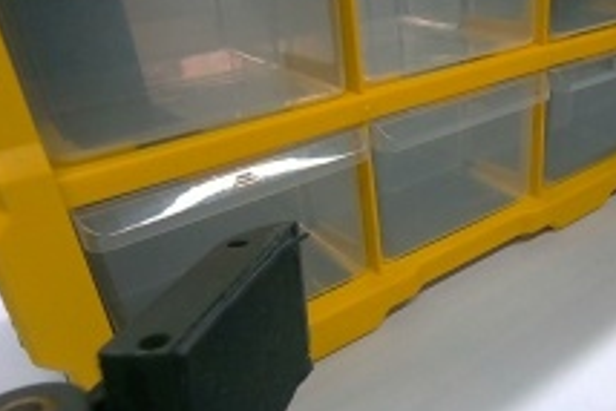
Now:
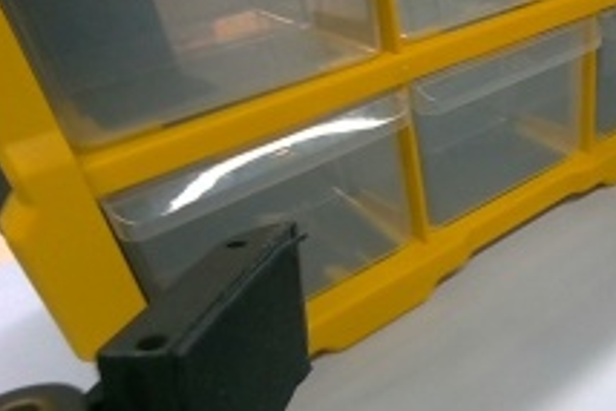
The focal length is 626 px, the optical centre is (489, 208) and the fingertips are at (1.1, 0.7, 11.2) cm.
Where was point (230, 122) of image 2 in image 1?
[200, 147]
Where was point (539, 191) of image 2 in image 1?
[489, 230]
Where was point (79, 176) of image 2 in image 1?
[53, 187]
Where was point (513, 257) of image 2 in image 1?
[462, 291]
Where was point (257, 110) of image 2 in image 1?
[226, 137]
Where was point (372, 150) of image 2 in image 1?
[332, 183]
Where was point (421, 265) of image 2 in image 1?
[374, 294]
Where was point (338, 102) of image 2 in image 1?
[302, 134]
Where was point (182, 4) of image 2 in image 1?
[156, 41]
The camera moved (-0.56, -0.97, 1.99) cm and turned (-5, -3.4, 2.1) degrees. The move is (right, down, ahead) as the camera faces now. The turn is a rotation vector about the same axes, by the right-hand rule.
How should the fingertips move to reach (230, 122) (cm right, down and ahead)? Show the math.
Same point in image 1: (200, 147)
Lens distortion: small
Corrected for the turn = (200, 147) rotated by (5, 3.4, -2.1) degrees = (238, 103)
Parallax in y = 103 - 122 = -19 px
Pixels from centre = 103 - 208 = -105 px
Depth = (focal length × move down - pixels from centre × move ahead) / parallax = (626 × (-0.97) - (-105) × 1.99) / (-19) = (-607.22 - (-208.95)) / (-19) = -398.27 / (-19) = 21.0 cm
Right of the camera = (x - centre x) × depth / focal length = (230 - 489) × 21.0 / 626 = -8.7 cm
Down from the camera = (y - centre y) × depth / focal length = (122 - 208) × 21.0 / 626 = -2.9 cm
From the fingertips = (right, down, depth) - fingertips = (-8.7, -2.9, 21.0) - (1.1, 0.7, 11.2) = (-9.8, -3.6, 9.8) cm
Would closing now pinch that exact spot? no
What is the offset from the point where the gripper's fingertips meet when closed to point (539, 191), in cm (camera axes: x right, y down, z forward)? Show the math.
Same point in image 1: (489, 230)
Lens distortion: small
Corrected for the turn = (489, 230) rotated by (5, 3.4, -2.1) degrees = (526, 175)
Parallax in y = 175 - 191 = -16 px
Pixels from centre = 175 - 208 = -33 px
Depth = (focal length × move down - pixels from centre × move ahead) / parallax = (626 × (-0.97) - (-33) × 1.99) / (-16) = (-607.22 - (-65.67)) / (-16) = -541.55 / (-16) = 33.8 cm
Right of the camera = (x - centre x) × depth / focal length = (539 - 489) × 33.8 / 626 = 2.7 cm
Down from the camera = (y - centre y) × depth / focal length = (191 - 208) × 33.8 / 626 = -0.9 cm
From the fingertips = (right, down, depth) - fingertips = (2.7, -0.9, 33.8) - (1.1, 0.7, 11.2) = (1.6, -1.6, 22.6) cm
Would closing now pinch that exact spot? no
